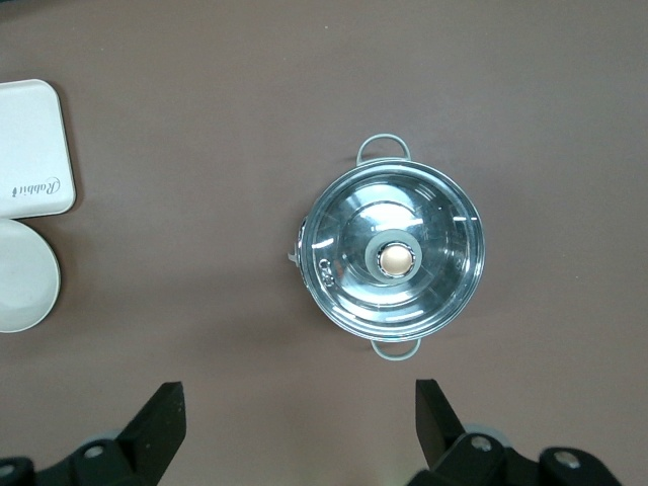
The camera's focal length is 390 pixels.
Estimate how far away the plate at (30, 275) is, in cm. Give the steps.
True size ≈ 17.1 cm
Edges: (30, 228), (30, 327)
Size in the image = 327 - 228 = 99 px
Distance from the camera = focal length · true size / size in the image = 390 · 17.1 / 99 = 67.4 cm
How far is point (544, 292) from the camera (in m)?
0.633
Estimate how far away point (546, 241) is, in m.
0.624
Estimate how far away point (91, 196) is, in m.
0.659
